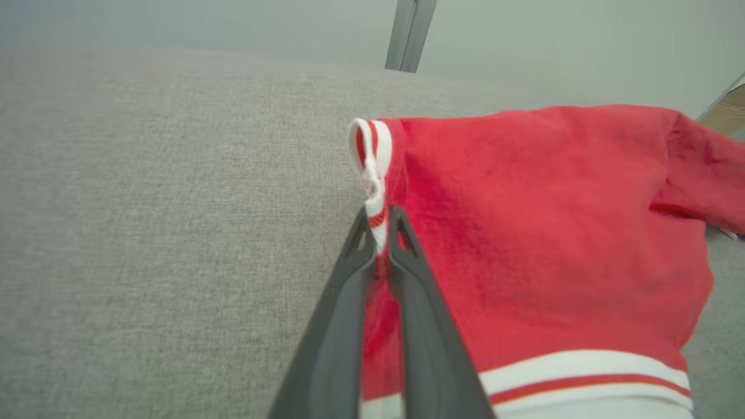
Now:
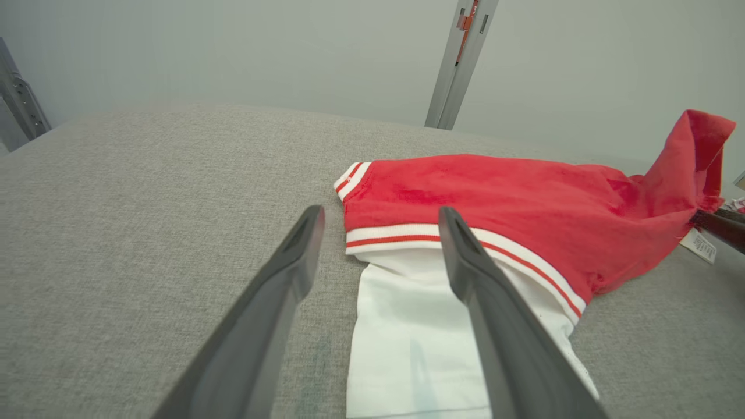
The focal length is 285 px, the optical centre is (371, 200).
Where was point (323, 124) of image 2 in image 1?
[246, 68]
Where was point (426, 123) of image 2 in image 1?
[386, 66]
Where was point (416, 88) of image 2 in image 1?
[372, 24]
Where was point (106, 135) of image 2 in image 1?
out of view
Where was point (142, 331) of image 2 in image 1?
out of view
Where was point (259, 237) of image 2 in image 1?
[135, 233]
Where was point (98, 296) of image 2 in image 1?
out of view
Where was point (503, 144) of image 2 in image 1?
[470, 87]
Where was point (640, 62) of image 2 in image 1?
out of view
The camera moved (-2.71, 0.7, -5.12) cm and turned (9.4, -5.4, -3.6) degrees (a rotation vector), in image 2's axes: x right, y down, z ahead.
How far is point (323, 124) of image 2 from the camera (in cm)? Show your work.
Same point in image 1: (246, 68)
Lens distortion: small
Corrected for the turn = (246, 68) rotated by (-9.4, 5.4, 3.6) degrees = (289, 119)
Parallax in x = 289 - 323 = -34 px
Pixels from centre = 289 - 371 = -82 px
Depth = (focal length × move right - pixels from centre × move ahead) / parallax = (285 × (-2.71) - (-82) × (-5.12)) / (-34) = (-772.35 - 419.84) / (-34) = -1192.19 / (-34) = 35.1 cm
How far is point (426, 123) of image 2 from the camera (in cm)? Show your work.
Same point in image 1: (386, 66)
Lens distortion: small
Corrected for the turn = (386, 66) rotated by (-9.4, 5.4, 3.6) degrees = (418, 120)
Parallax in x = 418 - 426 = -8 px, too small to triangulate
Estimated depth ≈ 70.4 cm
